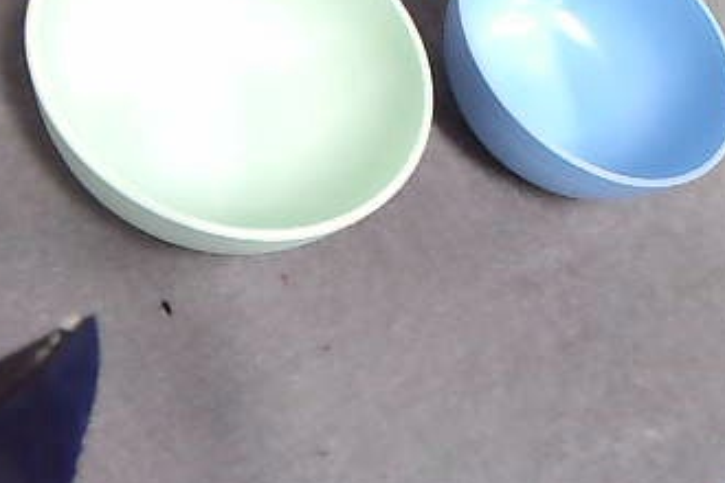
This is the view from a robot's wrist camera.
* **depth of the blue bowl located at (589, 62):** 47 centimeters
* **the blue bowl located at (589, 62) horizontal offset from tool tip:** right 7 centimeters
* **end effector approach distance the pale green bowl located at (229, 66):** 26 centimeters
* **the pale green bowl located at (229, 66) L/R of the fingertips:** left
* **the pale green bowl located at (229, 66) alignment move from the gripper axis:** left 8 centimeters, down 3 centimeters
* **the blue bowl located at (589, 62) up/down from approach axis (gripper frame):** down 6 centimeters
